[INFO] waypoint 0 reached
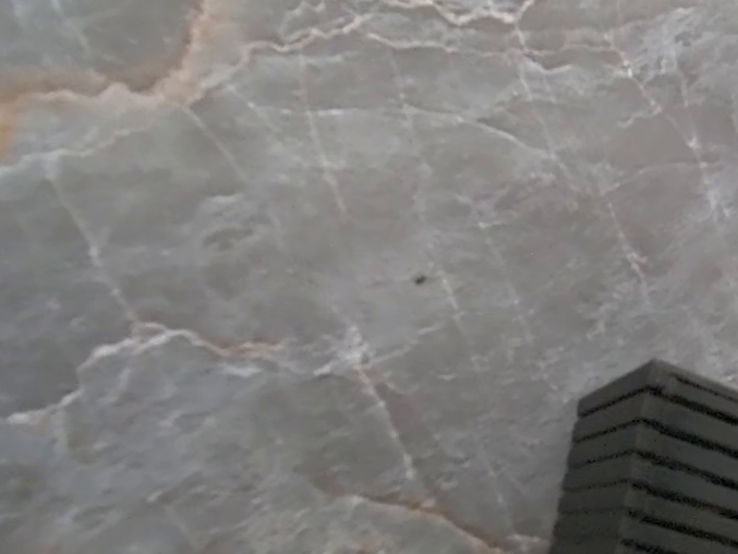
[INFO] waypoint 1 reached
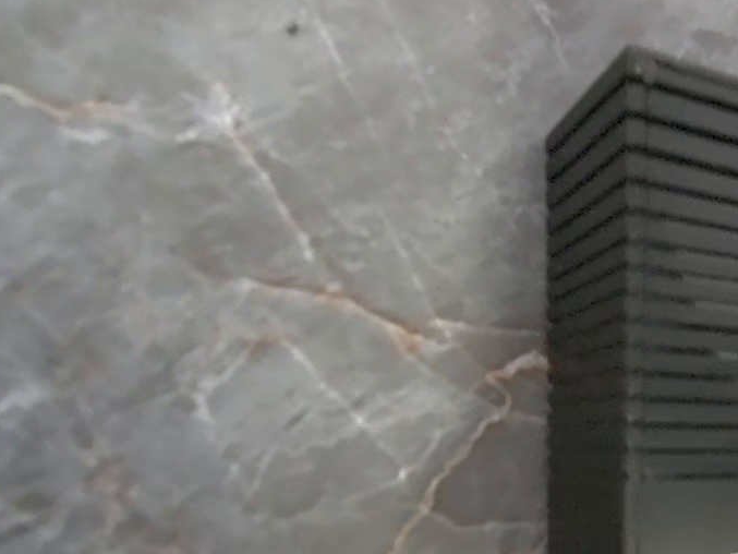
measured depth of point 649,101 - 9.4 cm
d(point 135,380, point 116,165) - 2.4 cm
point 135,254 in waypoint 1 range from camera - 10.4 cm
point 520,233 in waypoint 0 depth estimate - 12.4 cm
